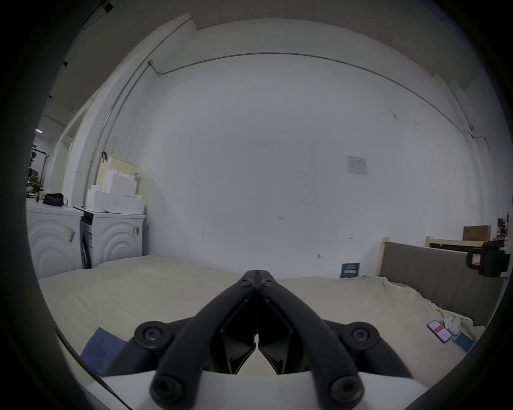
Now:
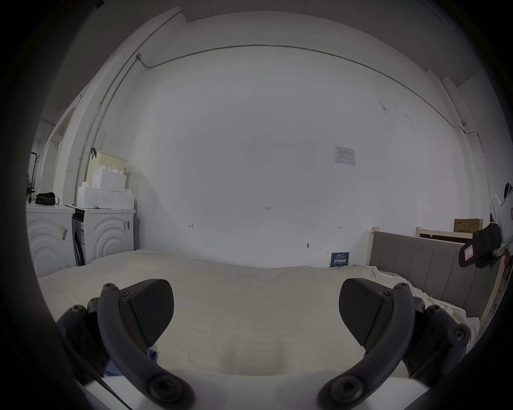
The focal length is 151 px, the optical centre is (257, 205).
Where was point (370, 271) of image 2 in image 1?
[380, 282]
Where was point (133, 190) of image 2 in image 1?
[144, 196]
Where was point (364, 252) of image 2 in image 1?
[374, 262]
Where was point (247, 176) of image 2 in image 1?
[259, 185]
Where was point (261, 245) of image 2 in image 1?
[271, 255]
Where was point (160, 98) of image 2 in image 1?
[171, 104]
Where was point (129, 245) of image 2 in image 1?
[138, 250]
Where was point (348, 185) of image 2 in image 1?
[360, 195]
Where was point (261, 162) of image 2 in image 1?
[273, 171]
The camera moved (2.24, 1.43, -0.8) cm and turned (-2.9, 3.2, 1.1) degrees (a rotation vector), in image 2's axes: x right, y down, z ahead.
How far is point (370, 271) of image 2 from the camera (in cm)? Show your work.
Same point in image 1: (380, 282)
Lens distortion: too large to triangulate
Estimated depth ≈ 83.2 cm
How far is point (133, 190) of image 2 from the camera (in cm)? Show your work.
Same point in image 1: (144, 196)
Lens distortion: too large to triangulate
Estimated depth ≈ 125.8 cm
